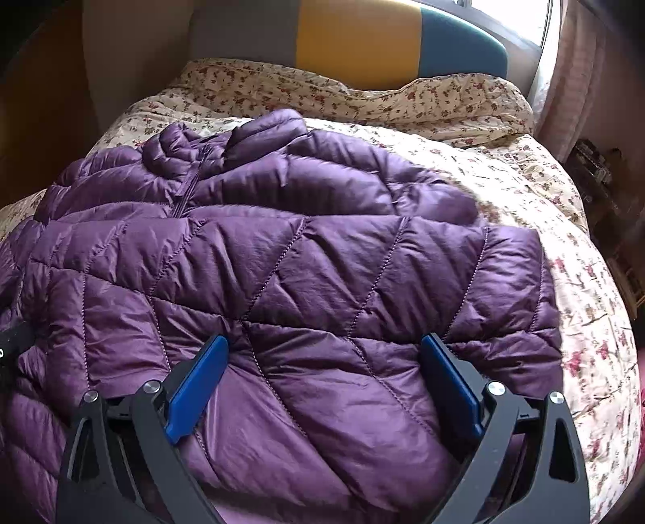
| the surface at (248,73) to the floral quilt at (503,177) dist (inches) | 29 |
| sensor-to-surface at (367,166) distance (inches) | 7 |
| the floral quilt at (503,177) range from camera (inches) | 15 |
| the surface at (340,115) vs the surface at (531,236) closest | surface at (531,236) |
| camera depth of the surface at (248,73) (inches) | 22 |
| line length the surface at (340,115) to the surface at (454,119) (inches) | 15 |
